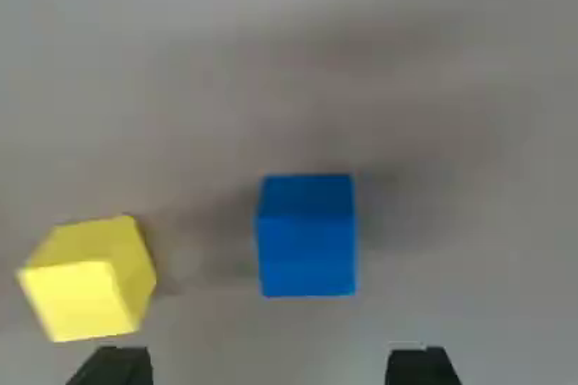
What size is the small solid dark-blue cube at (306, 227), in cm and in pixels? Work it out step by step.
Real size ≈ 6.6 cm
Edges: (306, 175), (306, 296)
Size in the image = 296 − 175 = 121 px
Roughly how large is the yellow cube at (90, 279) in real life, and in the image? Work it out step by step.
Real size ≈ 7.0 cm
Edges: (25, 289), (154, 270)
Size in the image = √((154 − 25)² + (289 − 270)²) = 130 px
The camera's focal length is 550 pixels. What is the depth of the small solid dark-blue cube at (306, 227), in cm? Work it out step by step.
Distance = focal length × real size / size in the image = 550 × 6.6 / 121 = 30.0 cm
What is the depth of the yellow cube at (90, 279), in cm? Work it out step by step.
Distance = focal length × real size / size in the image = 550 × 7.0 / 130 = 29.6 cm
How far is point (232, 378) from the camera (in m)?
0.383
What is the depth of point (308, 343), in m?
0.369
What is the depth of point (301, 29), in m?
0.276
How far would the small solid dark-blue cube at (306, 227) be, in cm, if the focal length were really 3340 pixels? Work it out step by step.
Distance = focal length × real size / size in the image = 3340 × 6.6 / 121 = 182.2 cm
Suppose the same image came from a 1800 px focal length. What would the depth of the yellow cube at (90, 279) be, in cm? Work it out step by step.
Distance = focal length × real size / size in the image = 1800 × 7.0 / 130 = 96.9 cm
